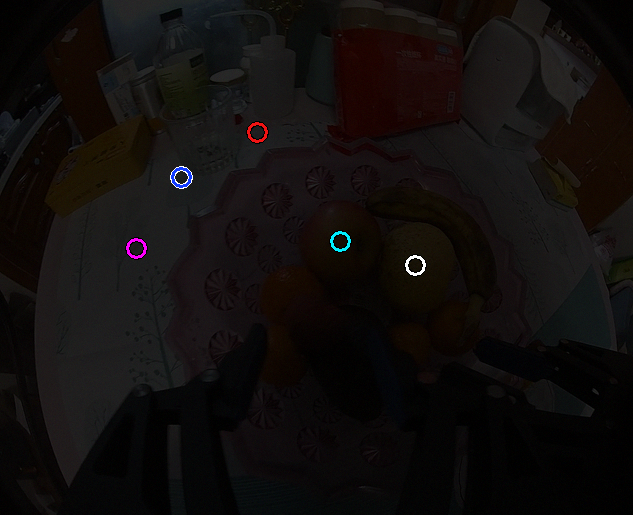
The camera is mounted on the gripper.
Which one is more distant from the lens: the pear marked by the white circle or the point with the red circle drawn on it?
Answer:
point with the red circle drawn on it
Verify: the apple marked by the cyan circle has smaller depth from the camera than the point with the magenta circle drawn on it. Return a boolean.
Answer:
True
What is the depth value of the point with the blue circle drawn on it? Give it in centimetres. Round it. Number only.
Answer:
25
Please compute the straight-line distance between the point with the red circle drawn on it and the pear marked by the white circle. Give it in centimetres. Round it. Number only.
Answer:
27
